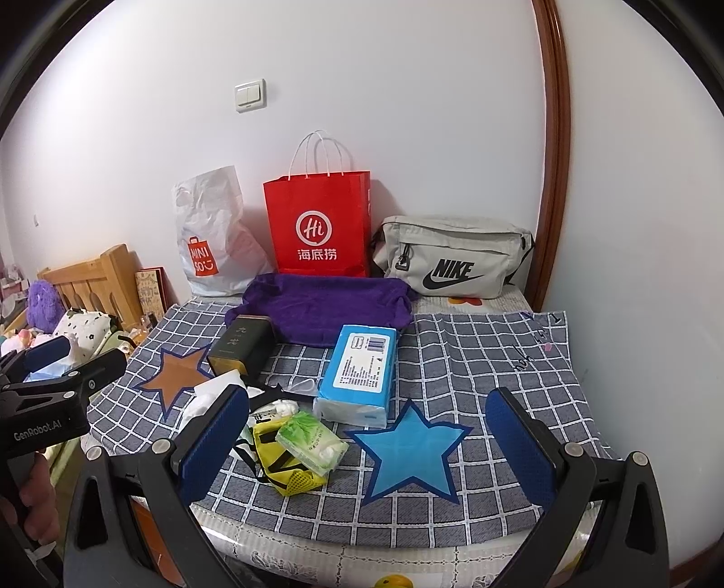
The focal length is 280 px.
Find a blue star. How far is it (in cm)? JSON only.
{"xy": [408, 452], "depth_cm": 32.2}
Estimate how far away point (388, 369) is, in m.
0.381
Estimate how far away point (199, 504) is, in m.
0.236
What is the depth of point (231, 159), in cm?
63.4
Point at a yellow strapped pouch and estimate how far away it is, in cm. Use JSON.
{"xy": [292, 478], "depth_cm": 26.9}
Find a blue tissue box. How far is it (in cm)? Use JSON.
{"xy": [355, 386], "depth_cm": 35.3}
